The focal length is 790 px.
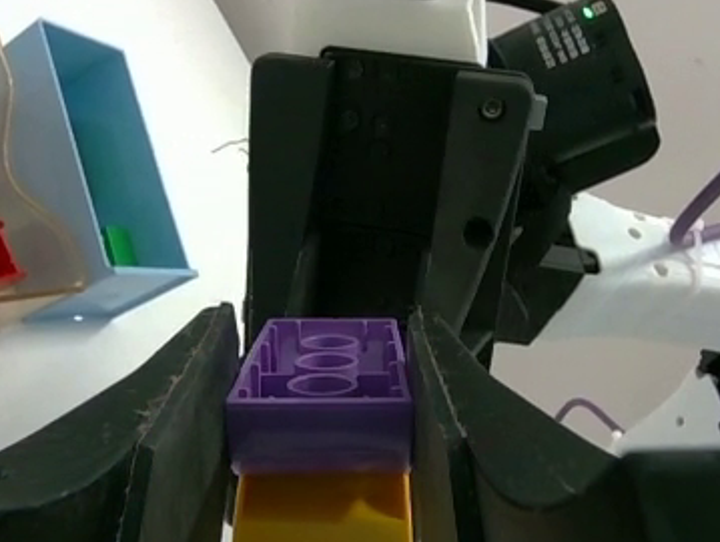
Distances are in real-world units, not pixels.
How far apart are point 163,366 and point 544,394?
2.954ft

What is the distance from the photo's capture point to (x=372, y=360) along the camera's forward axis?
5.54 inches

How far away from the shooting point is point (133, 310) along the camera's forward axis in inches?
21.18

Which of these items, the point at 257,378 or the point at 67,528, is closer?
the point at 67,528

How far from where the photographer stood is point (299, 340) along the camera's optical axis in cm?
15.0

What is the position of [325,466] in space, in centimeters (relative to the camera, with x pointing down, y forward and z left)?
(3.4, 13.9, 0.6)

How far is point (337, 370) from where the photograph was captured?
0.136 metres

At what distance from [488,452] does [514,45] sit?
0.241 m

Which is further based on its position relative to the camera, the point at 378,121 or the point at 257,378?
the point at 378,121

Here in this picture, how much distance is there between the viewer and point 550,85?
11.20 inches

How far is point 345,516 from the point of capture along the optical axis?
0.137 metres

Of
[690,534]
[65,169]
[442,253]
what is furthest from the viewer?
[65,169]

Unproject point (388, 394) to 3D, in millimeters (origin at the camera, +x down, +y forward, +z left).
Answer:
(21, 135, -5)

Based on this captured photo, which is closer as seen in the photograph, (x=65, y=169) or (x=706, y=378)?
(x=65, y=169)

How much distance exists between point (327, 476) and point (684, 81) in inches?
29.98

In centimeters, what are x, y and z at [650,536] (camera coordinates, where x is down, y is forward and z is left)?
(1.2, 3.7, -1.3)

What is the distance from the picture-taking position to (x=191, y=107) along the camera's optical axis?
0.717 meters

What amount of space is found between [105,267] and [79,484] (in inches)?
14.57

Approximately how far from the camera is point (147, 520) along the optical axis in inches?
3.30

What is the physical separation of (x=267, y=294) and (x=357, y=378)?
7.5 centimetres

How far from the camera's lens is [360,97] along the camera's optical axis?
0.223 meters

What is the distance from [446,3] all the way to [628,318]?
0.731 ft

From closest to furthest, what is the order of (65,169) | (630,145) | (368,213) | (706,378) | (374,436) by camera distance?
(374,436) → (368,213) → (630,145) → (65,169) → (706,378)
